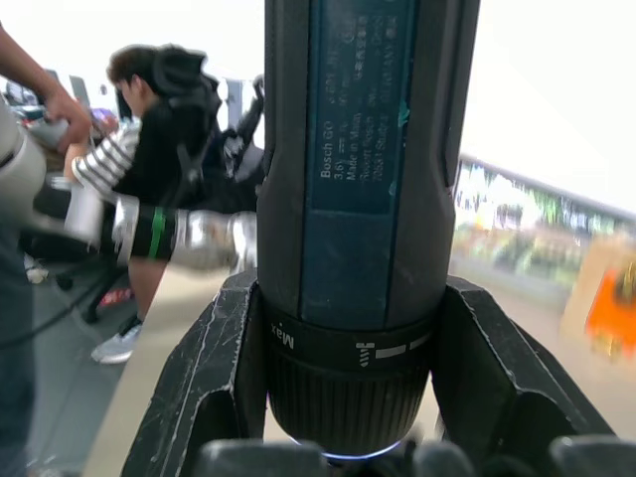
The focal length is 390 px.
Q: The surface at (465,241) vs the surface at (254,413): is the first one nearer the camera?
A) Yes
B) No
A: B)
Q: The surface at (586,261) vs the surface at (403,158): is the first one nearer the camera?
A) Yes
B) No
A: B)
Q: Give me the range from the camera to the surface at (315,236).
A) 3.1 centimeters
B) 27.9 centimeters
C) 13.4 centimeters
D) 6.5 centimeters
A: D)
